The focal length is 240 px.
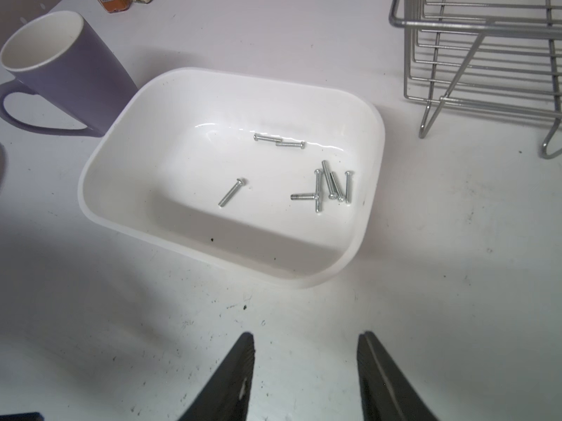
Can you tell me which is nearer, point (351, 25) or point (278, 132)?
point (278, 132)

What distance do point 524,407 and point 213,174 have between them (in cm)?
31.7

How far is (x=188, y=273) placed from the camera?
9.32 inches

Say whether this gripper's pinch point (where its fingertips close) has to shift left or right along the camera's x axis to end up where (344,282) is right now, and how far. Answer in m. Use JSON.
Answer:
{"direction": "right", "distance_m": 0.046}

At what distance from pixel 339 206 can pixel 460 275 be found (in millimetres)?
116

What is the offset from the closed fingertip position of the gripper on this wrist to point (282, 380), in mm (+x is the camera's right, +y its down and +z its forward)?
(-8, 74, 91)

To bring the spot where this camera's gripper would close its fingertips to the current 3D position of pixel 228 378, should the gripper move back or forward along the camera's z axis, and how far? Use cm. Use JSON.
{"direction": "back", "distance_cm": 2.2}

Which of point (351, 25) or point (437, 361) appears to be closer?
point (437, 361)

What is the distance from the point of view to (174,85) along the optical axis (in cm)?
25.7

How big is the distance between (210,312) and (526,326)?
0.254 metres

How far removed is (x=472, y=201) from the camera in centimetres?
20.4

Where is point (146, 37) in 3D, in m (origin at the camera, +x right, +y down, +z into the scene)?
(-0.221, -0.268, 0.414)

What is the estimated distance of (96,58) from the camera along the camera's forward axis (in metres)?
0.250

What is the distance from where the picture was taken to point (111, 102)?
0.278 meters

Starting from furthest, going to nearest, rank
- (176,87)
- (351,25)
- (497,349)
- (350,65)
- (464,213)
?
(351,25) > (350,65) > (176,87) > (464,213) > (497,349)

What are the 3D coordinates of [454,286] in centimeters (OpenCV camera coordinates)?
(14.4, 5.8, 18.2)

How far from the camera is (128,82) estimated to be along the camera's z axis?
28.8 cm

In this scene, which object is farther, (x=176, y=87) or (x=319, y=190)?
(x=176, y=87)

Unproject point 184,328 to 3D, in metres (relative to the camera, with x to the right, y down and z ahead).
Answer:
(-0.083, 0.097, 0.218)

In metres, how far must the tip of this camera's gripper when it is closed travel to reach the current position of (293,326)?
0.111

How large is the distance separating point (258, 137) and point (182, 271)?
0.513 feet

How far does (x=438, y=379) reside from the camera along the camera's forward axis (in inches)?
6.42

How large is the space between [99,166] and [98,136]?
11.5 cm

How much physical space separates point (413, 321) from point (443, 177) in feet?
0.430

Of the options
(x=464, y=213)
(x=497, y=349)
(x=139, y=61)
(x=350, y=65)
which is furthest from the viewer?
(x=139, y=61)

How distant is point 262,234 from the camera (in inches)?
9.19

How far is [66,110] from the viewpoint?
27.7 cm
